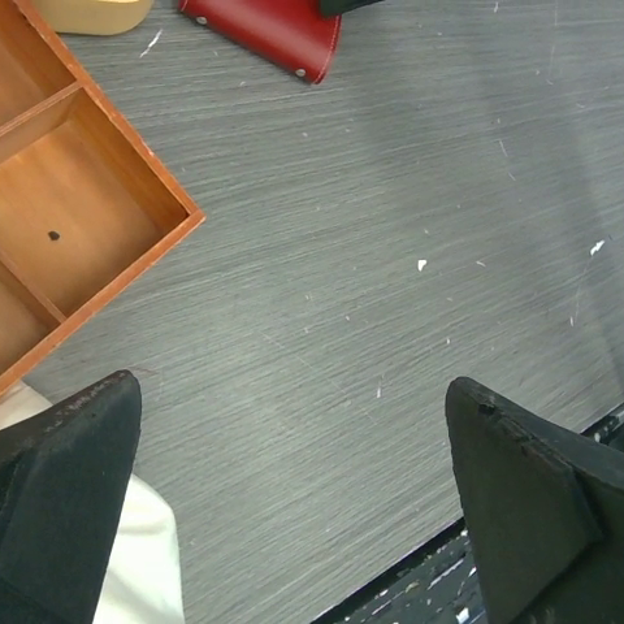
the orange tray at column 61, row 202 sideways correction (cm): 12.6 left
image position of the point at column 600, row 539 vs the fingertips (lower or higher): lower
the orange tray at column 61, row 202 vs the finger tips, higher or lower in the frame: higher
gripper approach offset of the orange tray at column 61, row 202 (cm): 15.9
